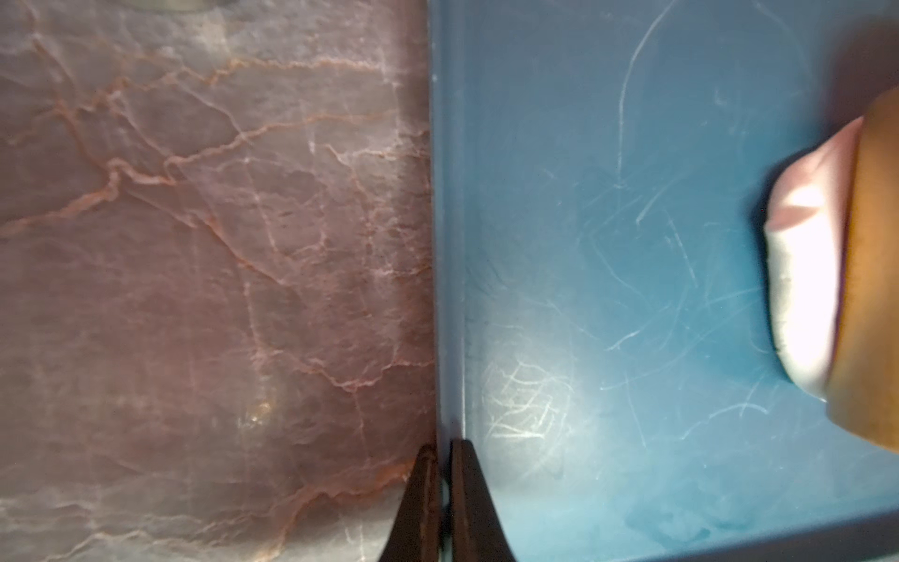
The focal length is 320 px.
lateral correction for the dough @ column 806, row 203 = right
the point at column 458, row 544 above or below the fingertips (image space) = below
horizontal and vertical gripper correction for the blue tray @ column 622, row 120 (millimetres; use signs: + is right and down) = [+51, -85]
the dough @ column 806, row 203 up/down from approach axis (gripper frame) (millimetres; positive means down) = -65
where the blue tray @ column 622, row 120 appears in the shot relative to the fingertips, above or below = above
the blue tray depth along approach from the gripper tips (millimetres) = 38
